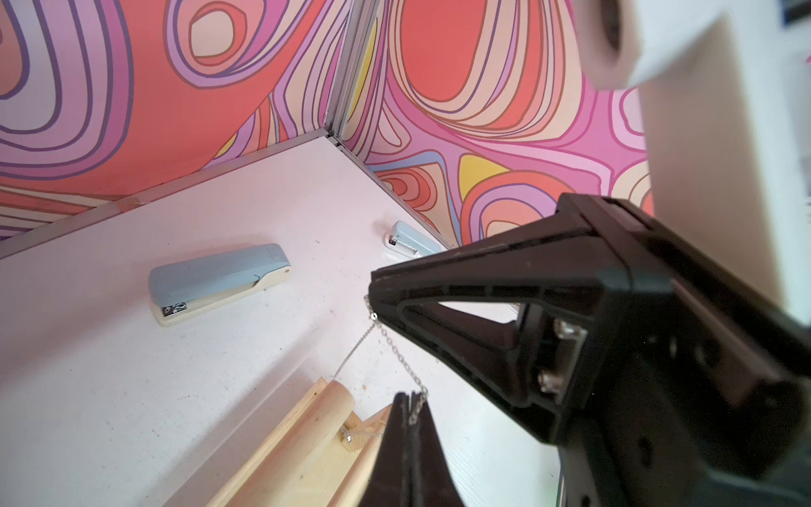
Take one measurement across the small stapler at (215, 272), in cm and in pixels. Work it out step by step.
True size ≈ 6.3 cm
Edges: (209, 255), (227, 302)
Size in pixels = sqrt((227 - 209)^2 + (302 - 255)^2) = 50 px
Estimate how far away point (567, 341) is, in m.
0.088
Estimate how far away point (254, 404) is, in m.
0.323
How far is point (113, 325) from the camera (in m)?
0.306
